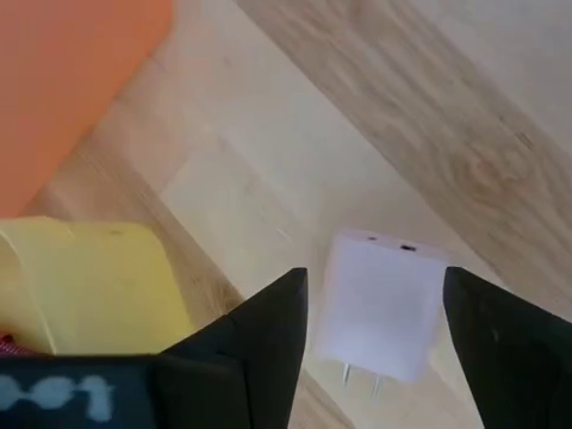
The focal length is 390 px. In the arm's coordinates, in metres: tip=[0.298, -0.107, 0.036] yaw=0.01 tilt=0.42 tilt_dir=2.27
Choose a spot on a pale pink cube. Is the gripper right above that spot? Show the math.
Pale pink cube: at (378, 314)
Where the gripper would land: (389, 276)
Error right in the image ≈ -0.004 m
Error up in the image ≈ -0.012 m
Image right, in the arm's axes = (cos(yaw), sin(yaw)) = (cos(0.01), sin(0.01)) = (1.000, 0.010)
Image up, in the arm's axes = (-sin(yaw), cos(yaw)) = (-0.010, 1.000)
Move = error right · image right + error up · image up = -0.004 · (1.000, 0.010) + (-0.012) · (-0.010, 1.000) = (-0.004, -0.012) m
Goal = tip + move = (0.298, -0.107) + (-0.004, -0.012) = (0.294, -0.119) m
Length of the move = √((-0.004)² + (-0.012)²) = 0.013 m
Lined up (within 0.02 m)? 0.013 < 0.02, so yes
